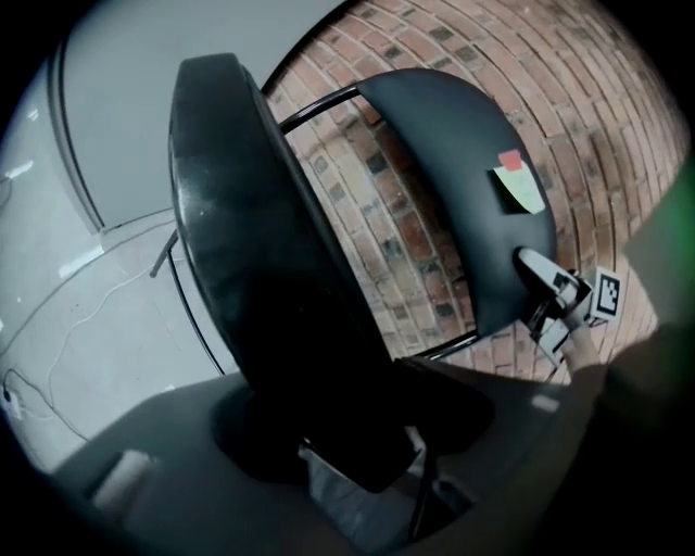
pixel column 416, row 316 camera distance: 41 centimetres
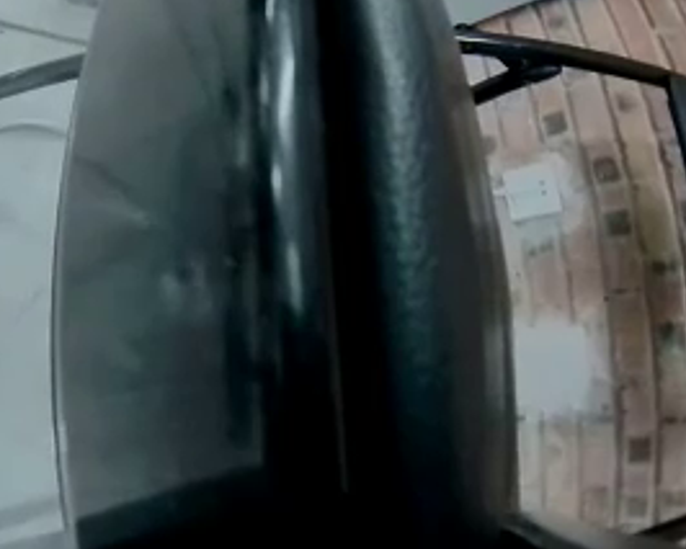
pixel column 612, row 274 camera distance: 54 centimetres
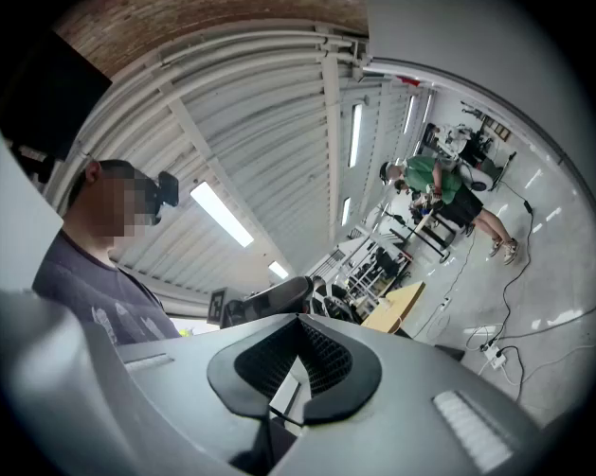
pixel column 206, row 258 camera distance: 217 centimetres
